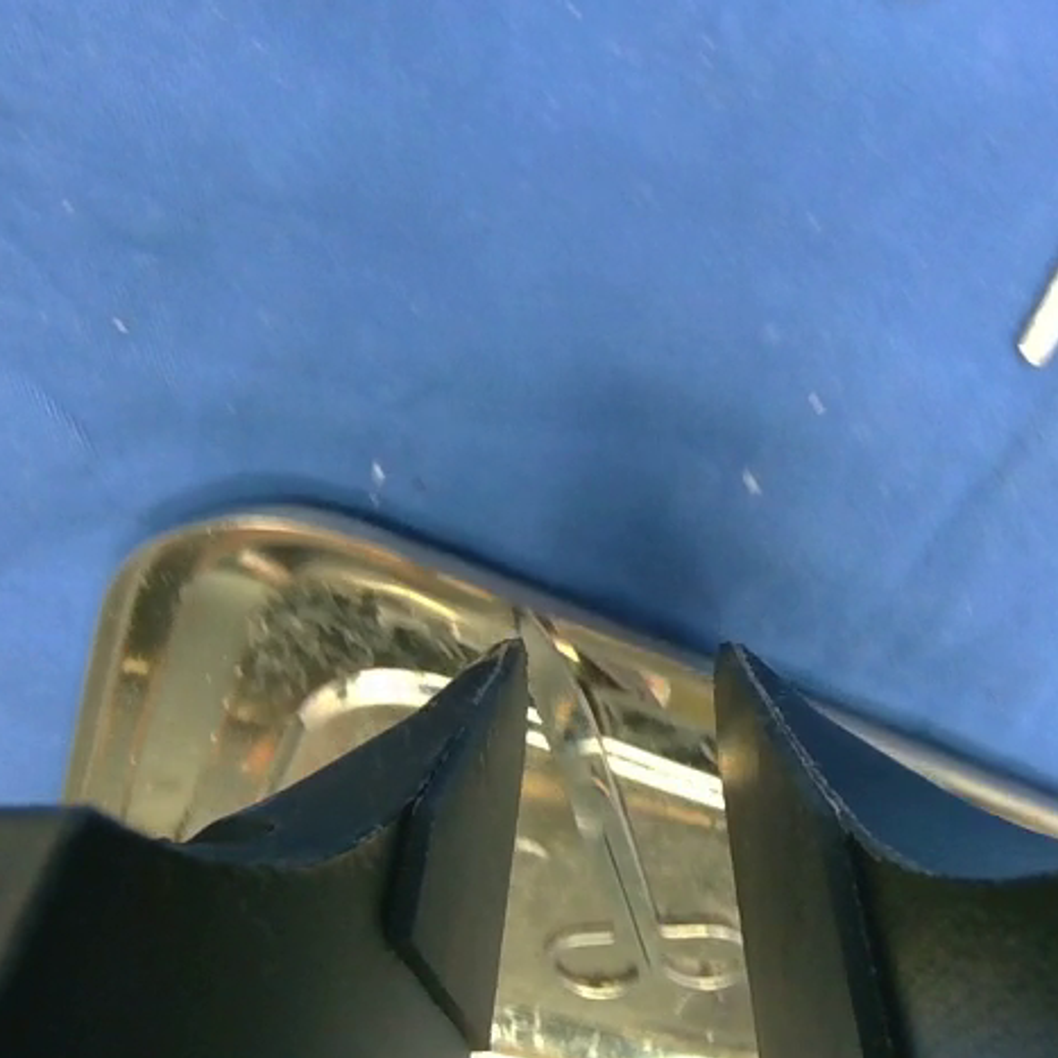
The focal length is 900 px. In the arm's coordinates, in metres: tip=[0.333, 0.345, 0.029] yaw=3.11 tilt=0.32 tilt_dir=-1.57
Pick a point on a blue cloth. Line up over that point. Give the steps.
Blue cloth: at (551, 259)
Where the gripper would land: (620, 635)
Offset right in the image ≈ -0.009 m
Offset up in the image ≈ 0.065 m
Image right, in the arm's axes = (cos(yaw), sin(yaw)) = (cos(3.11), sin(3.11)) = (-1.000, 0.032)
Image up, in the arm's axes = (-sin(yaw), cos(yaw)) = (-0.032, -1.000)
Move = offset right × image right + offset up × image up = -0.009 × (-1.000, 0.032) + 0.065 × (-0.032, -1.000) = (0.007, -0.065) m
Target = tip + move = (0.333, 0.345) + (0.007, -0.065) = (0.340, 0.280) m
Length of the move = √(0.007² + (-0.065)²) = 0.065 m
Lined up before the move (within 0.02 m)? 0.065 ≥ 0.02, so no
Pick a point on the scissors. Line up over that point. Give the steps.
Scissors: at (637, 927)
Where the gripper would land: (620, 635)
Offset right in the image ≈ 0.003 m
Offset up in the image ≈ -0.097 m
Image right, in the arm's axes = (cos(yaw), sin(yaw)) = (cos(3.11), sin(3.11)) = (-1.000, 0.032)
Image up, in the arm's axes = (-sin(yaw), cos(yaw)) = (-0.032, -1.000)
Move = offset right × image right + offset up × image up = 0.003 × (-1.000, 0.032) + (-0.097) × (-0.032, -1.000) = (0.000, 0.097) m
Target = tip + move = (0.333, 0.345) + (0.000, 0.097) = (0.333, 0.442) m
Length of the move = √(0.000² + 0.097²) = 0.097 m
Lined up before the move (within 0.02 m)? 0.097 ≥ 0.02, so no
